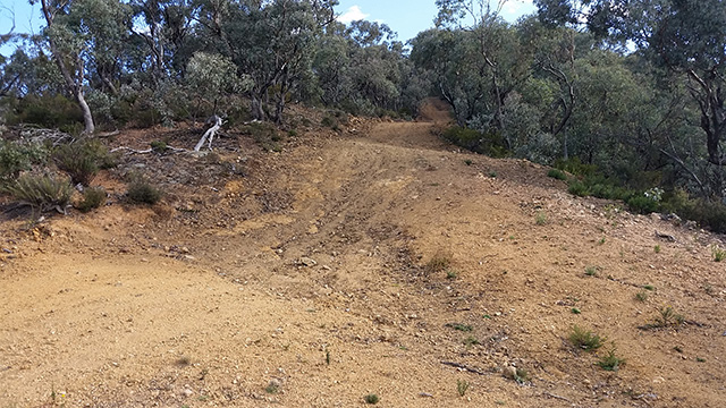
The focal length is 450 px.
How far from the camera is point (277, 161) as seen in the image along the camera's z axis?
11711mm

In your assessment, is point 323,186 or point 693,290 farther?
point 323,186

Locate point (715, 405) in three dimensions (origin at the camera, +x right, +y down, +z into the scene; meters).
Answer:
(2.77, 1.58, 3.54)

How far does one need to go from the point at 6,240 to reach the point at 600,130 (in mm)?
16296

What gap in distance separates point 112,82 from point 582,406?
20.9 m

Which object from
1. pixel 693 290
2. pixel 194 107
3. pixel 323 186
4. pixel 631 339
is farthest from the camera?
pixel 194 107

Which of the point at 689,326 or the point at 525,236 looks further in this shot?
the point at 525,236

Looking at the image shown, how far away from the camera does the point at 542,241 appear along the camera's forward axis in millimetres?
6895

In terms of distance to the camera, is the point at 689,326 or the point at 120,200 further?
the point at 120,200

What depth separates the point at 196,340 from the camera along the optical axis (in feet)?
14.5

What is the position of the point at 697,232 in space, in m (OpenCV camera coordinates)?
(5.86, 0.51, 7.88)

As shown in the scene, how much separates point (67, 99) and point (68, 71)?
3.62 metres

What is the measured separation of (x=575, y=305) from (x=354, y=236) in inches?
157

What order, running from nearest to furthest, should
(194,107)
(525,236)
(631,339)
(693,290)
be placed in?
(631,339) → (693,290) → (525,236) → (194,107)

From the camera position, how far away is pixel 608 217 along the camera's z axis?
800cm

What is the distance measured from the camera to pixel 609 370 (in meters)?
4.10

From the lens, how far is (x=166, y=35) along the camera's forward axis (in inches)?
715

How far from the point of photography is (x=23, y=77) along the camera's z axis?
18.3 m

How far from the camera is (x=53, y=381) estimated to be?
366 cm

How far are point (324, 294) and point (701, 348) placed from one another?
162 inches

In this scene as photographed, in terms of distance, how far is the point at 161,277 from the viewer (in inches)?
240

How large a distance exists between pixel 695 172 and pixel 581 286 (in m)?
12.1

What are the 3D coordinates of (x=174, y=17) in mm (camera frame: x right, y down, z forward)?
(-7659, -7567, 18234)
